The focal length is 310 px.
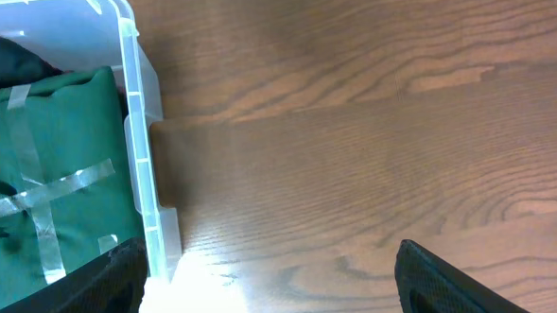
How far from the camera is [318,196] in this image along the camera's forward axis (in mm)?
372

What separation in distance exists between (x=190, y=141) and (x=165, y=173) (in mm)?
48

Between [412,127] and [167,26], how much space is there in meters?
0.325

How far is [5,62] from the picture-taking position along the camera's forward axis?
25.3 cm

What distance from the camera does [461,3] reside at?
39.9 cm

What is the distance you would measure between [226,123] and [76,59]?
0.171 m

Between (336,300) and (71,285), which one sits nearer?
(71,285)

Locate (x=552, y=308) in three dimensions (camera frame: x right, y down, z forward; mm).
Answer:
(343, 191, 395)

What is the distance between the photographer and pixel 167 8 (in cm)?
36.3

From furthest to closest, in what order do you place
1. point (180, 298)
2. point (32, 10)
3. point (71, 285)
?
point (180, 298) → point (32, 10) → point (71, 285)

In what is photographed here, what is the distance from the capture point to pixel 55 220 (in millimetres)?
225

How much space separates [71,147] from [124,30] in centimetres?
9.8

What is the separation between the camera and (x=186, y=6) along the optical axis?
1.198 feet

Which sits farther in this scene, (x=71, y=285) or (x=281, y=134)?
(x=281, y=134)

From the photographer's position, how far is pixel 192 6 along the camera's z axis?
36.6 cm

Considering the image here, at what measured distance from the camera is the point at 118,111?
25.5 centimetres

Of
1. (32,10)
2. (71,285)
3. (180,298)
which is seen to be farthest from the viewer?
(180,298)

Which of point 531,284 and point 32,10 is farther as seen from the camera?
point 531,284

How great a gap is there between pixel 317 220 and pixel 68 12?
0.318 m

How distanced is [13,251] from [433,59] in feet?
1.539

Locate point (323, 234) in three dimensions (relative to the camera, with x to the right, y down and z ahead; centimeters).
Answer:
(5.4, 9.3, 37.1)

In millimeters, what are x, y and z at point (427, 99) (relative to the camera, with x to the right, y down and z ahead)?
(189, -72, 390)

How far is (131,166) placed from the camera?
0.253 meters
